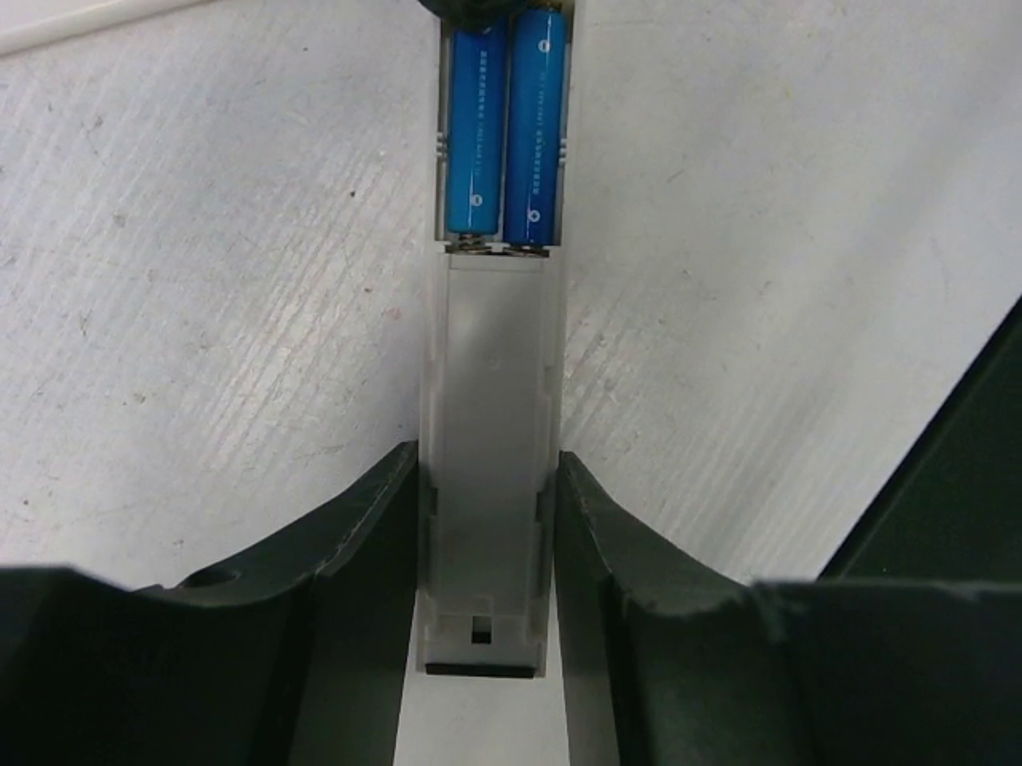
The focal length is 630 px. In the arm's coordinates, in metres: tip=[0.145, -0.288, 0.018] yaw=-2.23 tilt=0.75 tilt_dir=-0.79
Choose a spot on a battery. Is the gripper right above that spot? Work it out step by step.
Battery: at (540, 31)
Spot straight below the gripper: (486, 462)
Gap right in the picture ~ 0.009 m
Gap up in the picture ~ 0.088 m
Picture right, in the arm's axes = (cos(yaw), sin(yaw)) = (cos(-2.23), sin(-2.23)) = (-0.612, -0.790)
Picture up, in the arm's axes = (-sin(yaw), cos(yaw)) = (0.790, -0.612)
Move = gap right * picture right + gap up * picture up = 0.009 * (-0.612, -0.790) + 0.088 * (0.790, -0.612) = (0.064, -0.061) m
New position = tip + move = (0.145, -0.288) + (0.064, -0.061) = (0.209, -0.349) m
Length of the move = sqrt(0.064**2 + (-0.061)**2) = 0.088 m
Lined up (within 0.02 m)? 0.088 >= 0.02, so no
